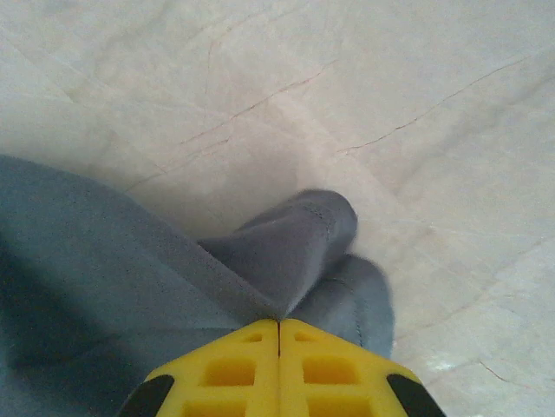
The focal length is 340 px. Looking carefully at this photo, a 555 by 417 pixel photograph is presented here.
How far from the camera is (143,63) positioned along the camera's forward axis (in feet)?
0.442

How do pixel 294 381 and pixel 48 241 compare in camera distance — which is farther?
pixel 48 241

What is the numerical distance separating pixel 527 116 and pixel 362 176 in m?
0.075

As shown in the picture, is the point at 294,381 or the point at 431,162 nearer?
the point at 294,381

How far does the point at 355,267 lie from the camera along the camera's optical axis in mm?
140

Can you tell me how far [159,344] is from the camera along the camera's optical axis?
13.4 cm

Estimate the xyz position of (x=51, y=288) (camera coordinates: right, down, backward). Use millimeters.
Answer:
(-91, 32, -138)

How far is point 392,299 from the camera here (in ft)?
0.486

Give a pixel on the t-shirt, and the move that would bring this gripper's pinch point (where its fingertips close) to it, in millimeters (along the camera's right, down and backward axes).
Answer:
(295, 252), offset (6, -21, -23)

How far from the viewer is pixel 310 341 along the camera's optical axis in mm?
78

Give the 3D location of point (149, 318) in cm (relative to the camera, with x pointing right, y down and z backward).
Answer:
(-4.8, 4.2, -13.2)

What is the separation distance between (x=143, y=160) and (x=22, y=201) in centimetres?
4.8

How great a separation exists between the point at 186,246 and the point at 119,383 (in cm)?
7.2

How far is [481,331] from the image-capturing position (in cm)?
15.1

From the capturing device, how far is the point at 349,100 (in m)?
0.139

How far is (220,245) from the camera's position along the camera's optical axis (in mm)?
129

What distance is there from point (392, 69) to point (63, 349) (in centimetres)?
18.0
